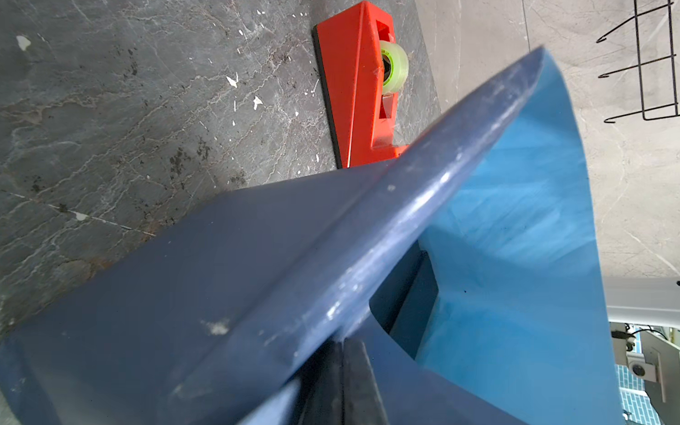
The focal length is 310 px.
From where this photo was taken, how far away is point x=553, y=4, in centimetres?
54.0
Estimate the distance between the camera and point x=504, y=57. In centimetres, please.
61.6
What is the distance between the camera and point x=633, y=223, in centimetres?
64.6
I want to know how far point x=644, y=46 is from the camera. In centimetres, please.
51.0
Verify: point x=306, y=52 has smaller depth from the camera than point x=573, y=64. Yes or no?
yes
Tell me how far it is between point x=553, y=4 and point x=306, y=52. In centimetres, please.
53.8
